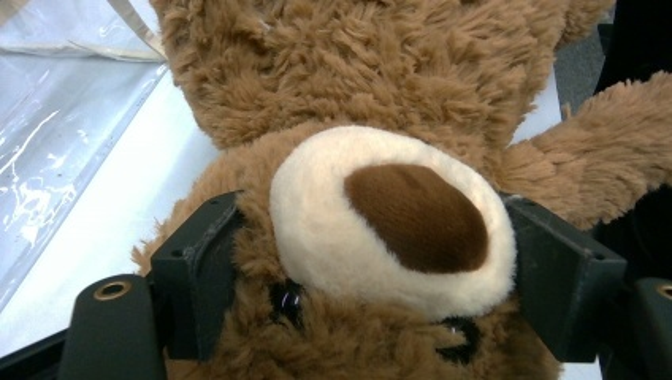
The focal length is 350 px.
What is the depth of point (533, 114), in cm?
21.8
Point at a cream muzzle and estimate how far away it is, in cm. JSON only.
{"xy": [320, 231], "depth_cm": 7.8}
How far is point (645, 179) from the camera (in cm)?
13.1
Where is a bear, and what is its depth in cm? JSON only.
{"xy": [381, 72], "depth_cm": 12.6}
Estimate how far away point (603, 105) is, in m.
0.131
